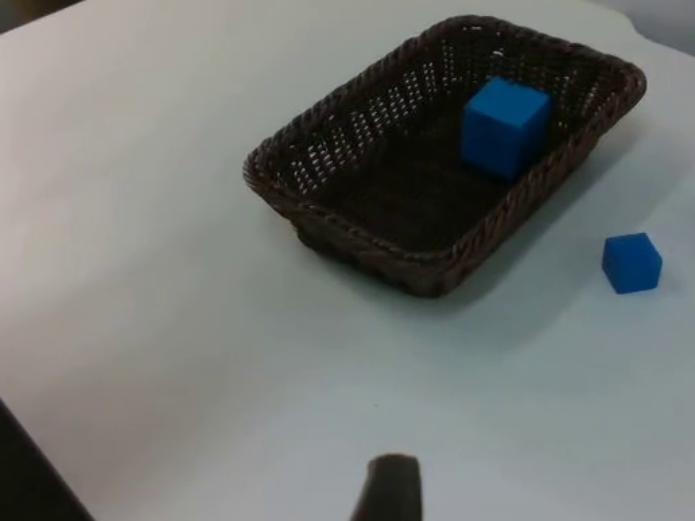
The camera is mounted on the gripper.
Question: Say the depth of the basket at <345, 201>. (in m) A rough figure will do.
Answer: ~0.66m

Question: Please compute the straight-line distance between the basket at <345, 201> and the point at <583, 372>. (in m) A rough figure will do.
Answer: ~0.24m

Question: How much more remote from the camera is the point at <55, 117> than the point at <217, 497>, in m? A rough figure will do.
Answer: ~0.32m

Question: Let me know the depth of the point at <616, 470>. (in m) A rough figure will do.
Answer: ~0.47m

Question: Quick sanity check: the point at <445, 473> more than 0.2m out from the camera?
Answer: Yep

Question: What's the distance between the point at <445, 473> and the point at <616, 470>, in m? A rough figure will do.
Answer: ~0.10m

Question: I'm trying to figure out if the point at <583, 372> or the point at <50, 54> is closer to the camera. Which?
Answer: The point at <583, 372>

